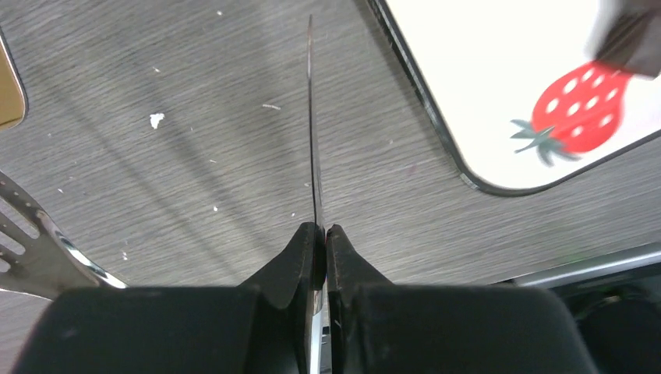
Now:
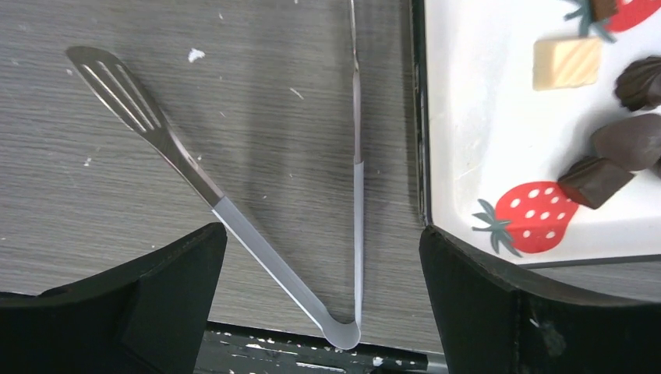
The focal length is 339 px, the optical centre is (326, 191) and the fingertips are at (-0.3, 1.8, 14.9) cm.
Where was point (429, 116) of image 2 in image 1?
[420, 68]
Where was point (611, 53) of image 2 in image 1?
out of view
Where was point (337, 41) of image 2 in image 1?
[282, 35]
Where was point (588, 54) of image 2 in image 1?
out of view
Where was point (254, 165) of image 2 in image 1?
[268, 192]
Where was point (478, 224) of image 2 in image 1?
[520, 145]
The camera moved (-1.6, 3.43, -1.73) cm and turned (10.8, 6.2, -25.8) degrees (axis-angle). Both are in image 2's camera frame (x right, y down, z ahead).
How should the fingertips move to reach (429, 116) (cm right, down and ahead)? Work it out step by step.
Match in image 1: (420, 68)
Lens distortion: small
Corrected for the turn = (420, 68) rotated by (-10.8, -6.2, 25.8) degrees = (407, 178)
Parallax in y = 178 - 116 = 62 px
Pixels from centre = 178 - 191 = -13 px
Depth = (focal length * move down - pixels from centre * move ahead) / parallax = (339 * 3.43 - (-13) * (-1.73)) / 62 = (1162.77 - 22.49) / 62 = 1140.28 / 62 = 18.4 cm
Right of the camera = (x - centre x) * depth / focal length = (429 - 326) * 18.4 / 339 = 5.6 cm
Down from the camera = (y - centre y) * depth / focal length = (116 - 191) * 18.4 / 339 = -4.1 cm
Offset = (right, down, depth) - fingertips = (5.6, -4.1, 18.4) - (-0.3, 1.8, 14.9) = (5.9, -5.9, 3.5) cm
Would the fingertips close on that exact spot? no
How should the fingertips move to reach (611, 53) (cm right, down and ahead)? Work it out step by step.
Match in image 1: out of view, so can't triangulate
Depth ≈ 18.4 cm
Right of the camera ≈ 15.7 cm
Down from the camera ≈ -7.6 cm
Offset = (right, down, depth) - fingertips = (15.7, -7.6, 18.4) - (-0.3, 1.8, 14.9) = (16.0, -9.4, 3.5) cm
Would the fingertips close on that exact spot? no
